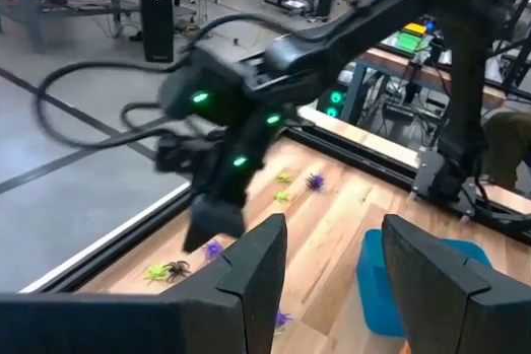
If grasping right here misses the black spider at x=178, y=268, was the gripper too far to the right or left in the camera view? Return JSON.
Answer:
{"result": "right"}
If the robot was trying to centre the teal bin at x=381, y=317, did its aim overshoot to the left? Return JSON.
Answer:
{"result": "yes"}
